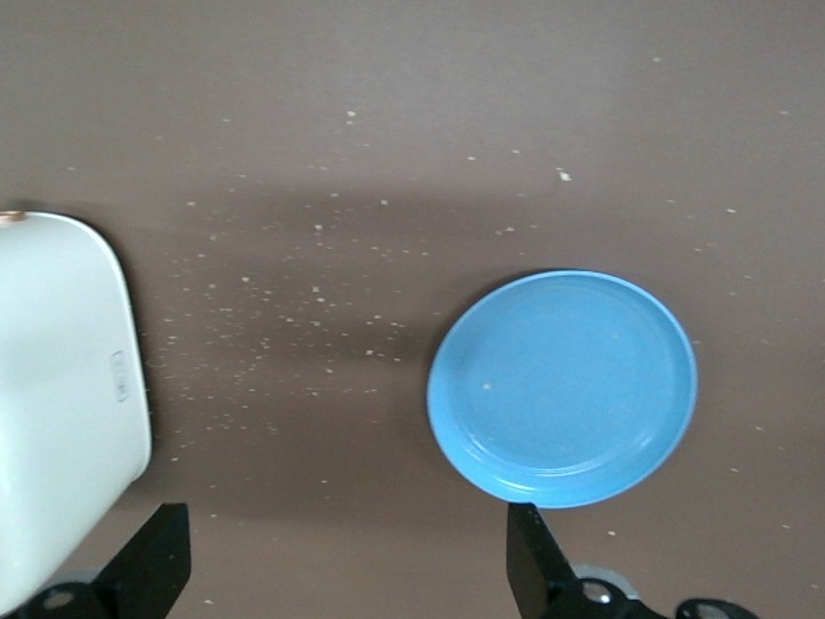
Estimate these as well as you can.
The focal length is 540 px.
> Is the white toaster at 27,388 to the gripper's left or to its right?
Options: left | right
left
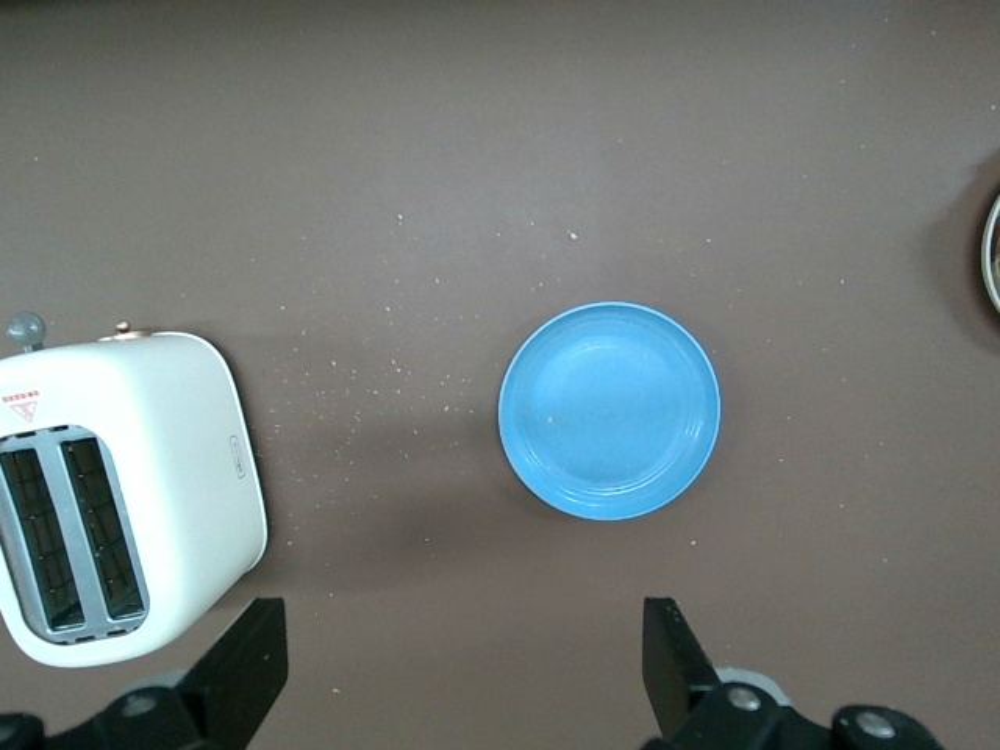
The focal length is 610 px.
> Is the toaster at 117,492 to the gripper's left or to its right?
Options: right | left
left
